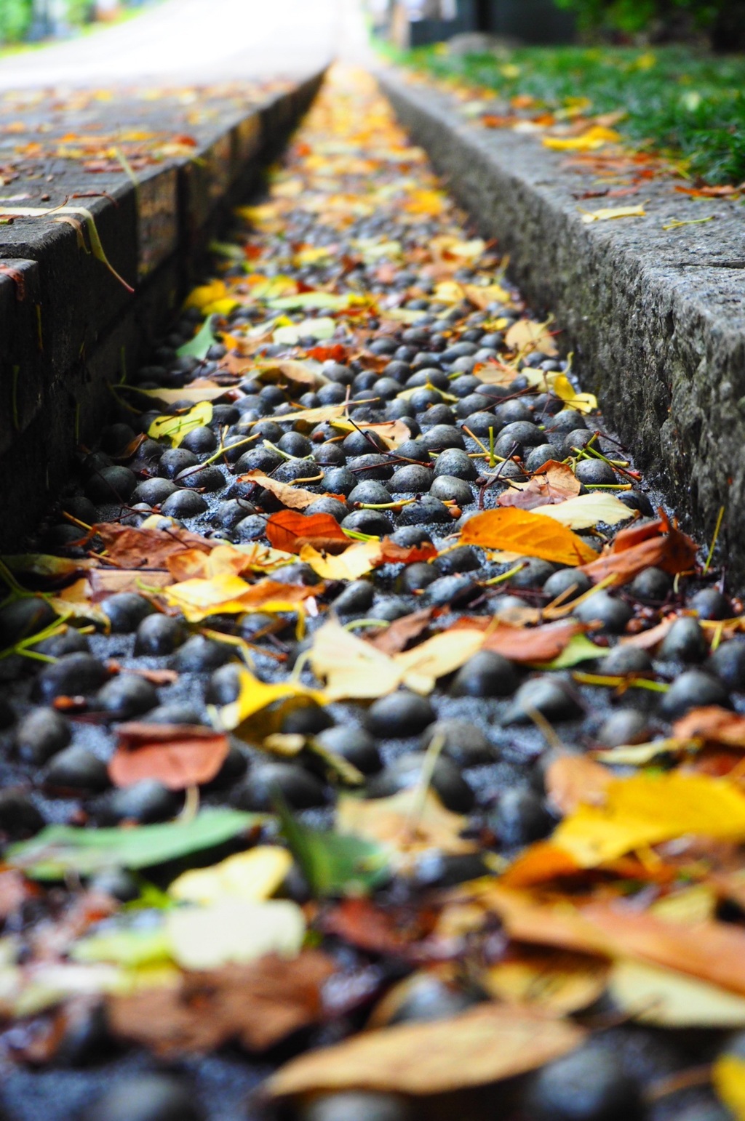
Input: Next: overall length of the brown leaf seen at (433,1053). Roughly is fine.
Output: The physical length of the brown leaf seen at (433,1053) comes to roughly 0.10 m.
Input: Is the red leaf seen at (167,754) or the brown leaf seen at (433,1053) the nearer one?
Output: Checking the red leaf seen at (167,754) against the brown leaf seen at (433,1053), the one with less depth is the brown leaf.
Input: Does the green leaf seen at (335,858) measure wider than 0.04 m across? (Y/N)
Output: N
Input: Estimate the physical length of the orange leaf seen at (527,536) from the picture. Roughly is fine.
Output: End to end, the orange leaf seen at (527,536) spans about 0.07 m.
